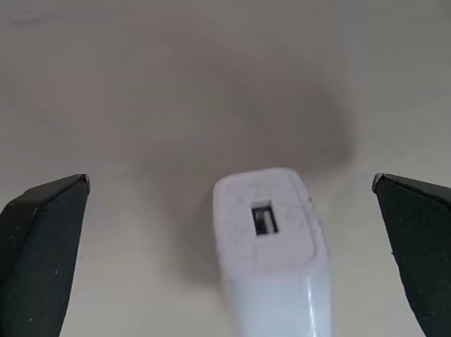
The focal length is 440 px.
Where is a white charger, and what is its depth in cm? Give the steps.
Position in the image: (274, 278)
Edges: (228, 298), (328, 278)
Apparent size = √((328 − 228)² + (298 − 278)²) = 102 px
True size ≈ 2.1 cm
Distance = focal length × true size ÷ apparent size = 440 × 2.1 ÷ 102 = 9.1 cm
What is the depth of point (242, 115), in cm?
10.5
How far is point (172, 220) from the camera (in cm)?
11.8
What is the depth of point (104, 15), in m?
0.093
